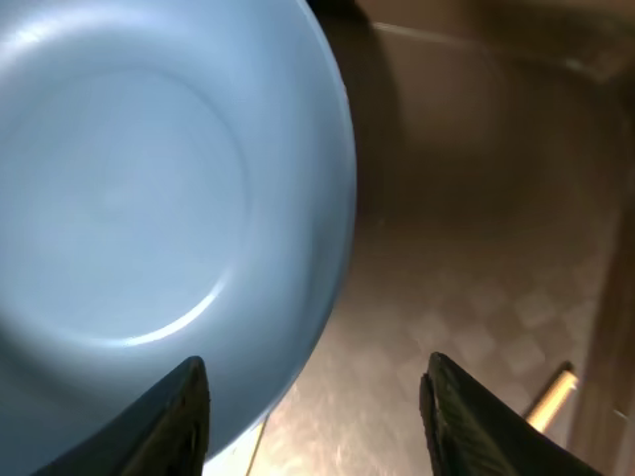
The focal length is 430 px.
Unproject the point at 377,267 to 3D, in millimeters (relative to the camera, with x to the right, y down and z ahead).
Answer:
(23, 11, 162)

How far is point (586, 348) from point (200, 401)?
0.449 ft

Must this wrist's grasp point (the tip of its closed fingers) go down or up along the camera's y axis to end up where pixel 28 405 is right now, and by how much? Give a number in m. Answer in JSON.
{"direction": "down", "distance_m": 0.030}

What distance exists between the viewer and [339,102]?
0.12m

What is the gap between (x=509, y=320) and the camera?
157 millimetres

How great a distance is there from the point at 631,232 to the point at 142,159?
18.5cm

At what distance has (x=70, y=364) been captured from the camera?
0.561ft

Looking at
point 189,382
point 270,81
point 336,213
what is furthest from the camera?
point 270,81

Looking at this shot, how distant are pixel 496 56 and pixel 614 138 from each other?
0.169ft

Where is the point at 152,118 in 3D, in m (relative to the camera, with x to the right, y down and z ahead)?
(-0.066, -0.048, 0.169)

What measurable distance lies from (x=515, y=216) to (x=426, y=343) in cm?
5.7

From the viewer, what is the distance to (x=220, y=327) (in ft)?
0.53

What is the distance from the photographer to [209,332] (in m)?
0.16

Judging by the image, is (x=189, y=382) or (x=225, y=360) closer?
(x=189, y=382)

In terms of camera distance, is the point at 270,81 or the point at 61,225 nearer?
the point at 270,81

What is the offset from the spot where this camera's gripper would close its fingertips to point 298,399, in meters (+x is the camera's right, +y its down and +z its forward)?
(-0.005, 0.027, 0.068)

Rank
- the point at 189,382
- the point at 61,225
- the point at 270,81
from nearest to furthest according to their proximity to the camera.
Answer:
the point at 189,382 < the point at 270,81 < the point at 61,225

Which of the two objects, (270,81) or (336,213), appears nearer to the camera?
(336,213)

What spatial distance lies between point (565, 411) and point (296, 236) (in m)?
0.11

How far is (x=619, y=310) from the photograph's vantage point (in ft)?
0.50

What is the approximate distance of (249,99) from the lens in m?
0.16

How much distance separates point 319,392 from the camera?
163 mm

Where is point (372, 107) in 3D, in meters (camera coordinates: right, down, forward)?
(0.021, -0.050, 0.165)

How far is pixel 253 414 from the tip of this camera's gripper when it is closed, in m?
0.03

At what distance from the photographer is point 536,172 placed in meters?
0.16

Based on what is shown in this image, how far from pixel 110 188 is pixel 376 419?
0.14 m

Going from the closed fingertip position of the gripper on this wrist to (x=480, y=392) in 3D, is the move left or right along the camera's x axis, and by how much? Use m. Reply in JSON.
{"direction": "right", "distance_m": 0.033}
